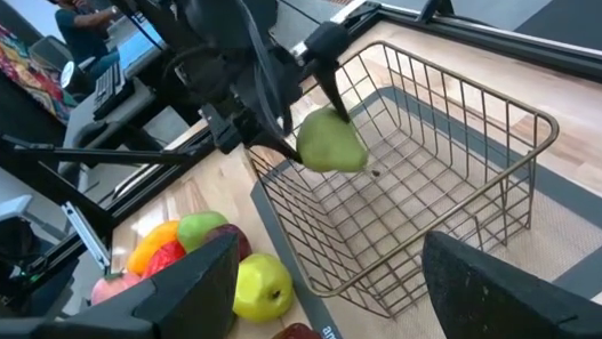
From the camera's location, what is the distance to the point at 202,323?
0.075m

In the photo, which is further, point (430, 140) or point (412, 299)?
point (430, 140)

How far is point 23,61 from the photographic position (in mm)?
4365

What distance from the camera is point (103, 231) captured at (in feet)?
2.570

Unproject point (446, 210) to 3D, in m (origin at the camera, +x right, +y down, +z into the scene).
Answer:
(0.160, 0.046, 0.406)

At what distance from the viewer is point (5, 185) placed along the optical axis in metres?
1.993

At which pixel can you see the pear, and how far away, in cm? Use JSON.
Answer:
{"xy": [330, 143], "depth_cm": 42.9}

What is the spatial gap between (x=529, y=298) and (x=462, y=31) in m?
0.613

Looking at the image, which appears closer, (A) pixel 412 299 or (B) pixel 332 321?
(A) pixel 412 299

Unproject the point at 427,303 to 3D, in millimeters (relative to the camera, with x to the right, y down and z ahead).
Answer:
(121, 127, 346)

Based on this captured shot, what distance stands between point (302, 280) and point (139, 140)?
0.896 metres

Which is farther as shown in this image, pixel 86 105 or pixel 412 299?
pixel 86 105

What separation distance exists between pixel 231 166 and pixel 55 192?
0.368 meters

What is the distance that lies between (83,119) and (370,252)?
1182 millimetres

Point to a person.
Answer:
(72, 18)

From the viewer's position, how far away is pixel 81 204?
30.13 inches

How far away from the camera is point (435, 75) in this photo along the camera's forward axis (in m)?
0.572

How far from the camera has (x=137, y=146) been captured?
1157mm

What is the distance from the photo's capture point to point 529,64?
48.6 cm
